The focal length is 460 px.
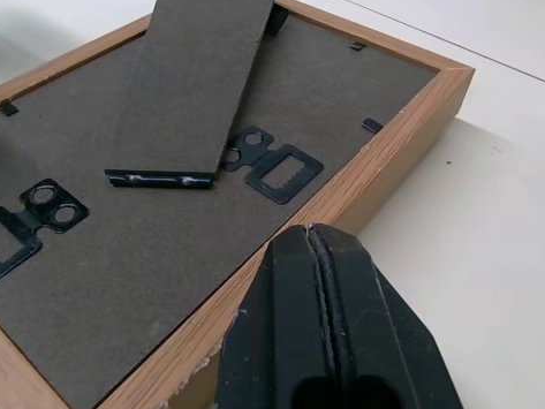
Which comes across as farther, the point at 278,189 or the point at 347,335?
the point at 278,189

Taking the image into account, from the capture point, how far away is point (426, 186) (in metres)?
0.161

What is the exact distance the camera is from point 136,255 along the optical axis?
0.368ft

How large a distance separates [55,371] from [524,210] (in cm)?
14.8

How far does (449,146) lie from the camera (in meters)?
0.175

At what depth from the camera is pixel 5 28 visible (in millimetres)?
232

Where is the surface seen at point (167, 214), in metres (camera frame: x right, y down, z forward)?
(-0.028, 0.003, 0.121)

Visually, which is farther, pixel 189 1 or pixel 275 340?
pixel 189 1

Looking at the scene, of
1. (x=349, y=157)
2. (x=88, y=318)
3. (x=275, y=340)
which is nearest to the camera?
(x=275, y=340)

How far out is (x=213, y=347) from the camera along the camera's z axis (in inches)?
3.68

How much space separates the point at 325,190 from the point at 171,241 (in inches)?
1.74

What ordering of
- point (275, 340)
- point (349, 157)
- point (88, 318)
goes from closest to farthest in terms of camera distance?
point (275, 340) < point (88, 318) < point (349, 157)

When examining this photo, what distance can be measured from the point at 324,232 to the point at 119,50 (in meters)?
0.128

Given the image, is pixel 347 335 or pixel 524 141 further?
pixel 524 141

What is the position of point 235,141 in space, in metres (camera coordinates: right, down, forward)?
(-0.011, -0.020, 0.141)

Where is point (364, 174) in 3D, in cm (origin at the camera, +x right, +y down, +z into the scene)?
(2.7, -0.9, 13.3)

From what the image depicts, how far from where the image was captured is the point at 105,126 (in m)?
0.145

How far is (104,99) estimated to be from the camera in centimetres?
15.4

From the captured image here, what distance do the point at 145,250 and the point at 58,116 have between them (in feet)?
0.217

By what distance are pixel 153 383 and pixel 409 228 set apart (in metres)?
0.094

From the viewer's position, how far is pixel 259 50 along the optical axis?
6.92 inches

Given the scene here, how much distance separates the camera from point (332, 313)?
6.6 centimetres

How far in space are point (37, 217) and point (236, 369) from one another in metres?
0.085
